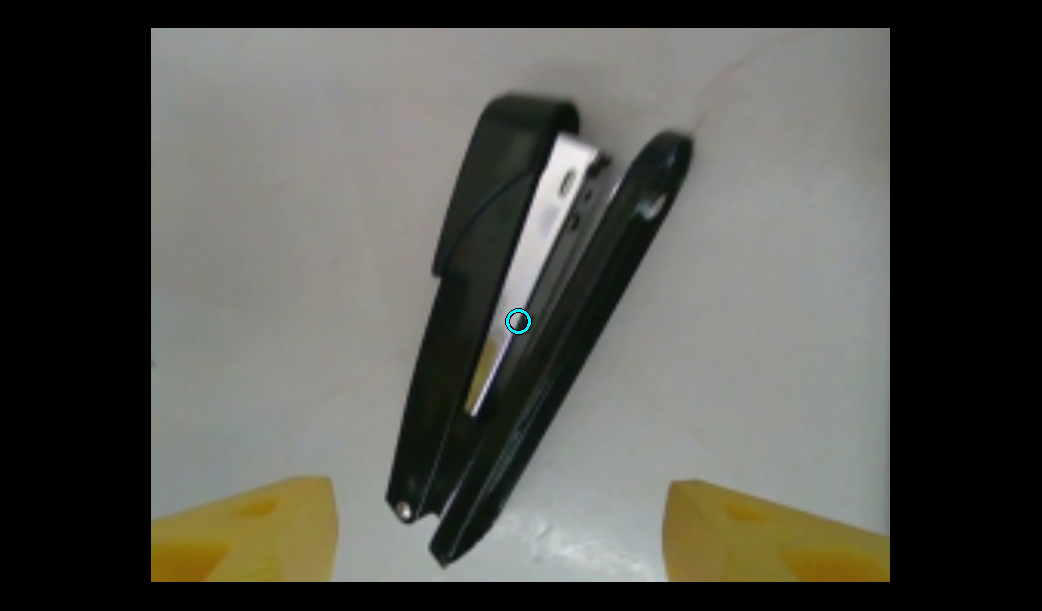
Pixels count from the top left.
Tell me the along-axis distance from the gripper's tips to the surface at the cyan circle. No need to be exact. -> Around 4 in to go.
